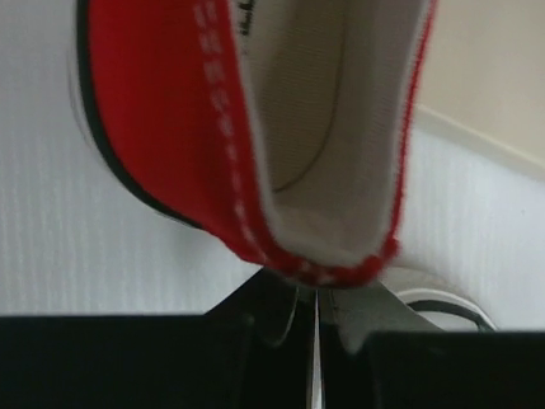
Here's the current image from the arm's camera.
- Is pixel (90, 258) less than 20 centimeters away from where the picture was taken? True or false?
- True
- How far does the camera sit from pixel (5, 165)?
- 13.9 centimeters
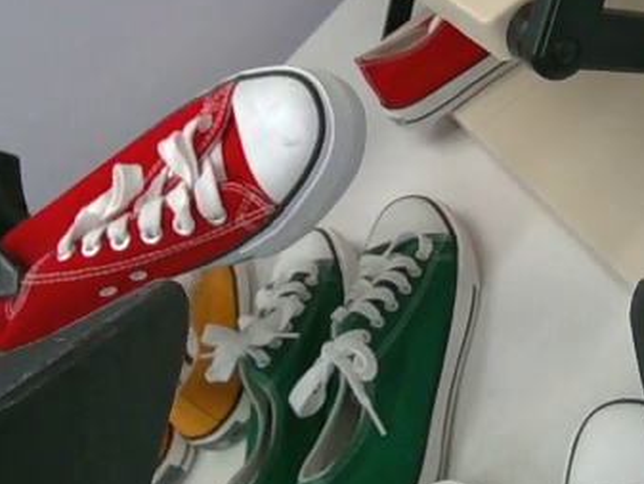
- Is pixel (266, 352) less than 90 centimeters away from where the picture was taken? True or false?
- True
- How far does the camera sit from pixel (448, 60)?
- 60.7 centimeters
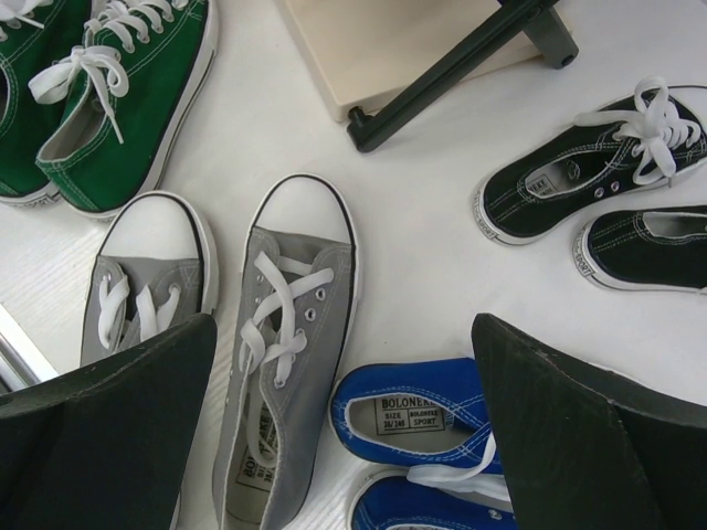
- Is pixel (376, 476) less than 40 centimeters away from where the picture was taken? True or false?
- True
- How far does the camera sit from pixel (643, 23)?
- 44.7 centimeters
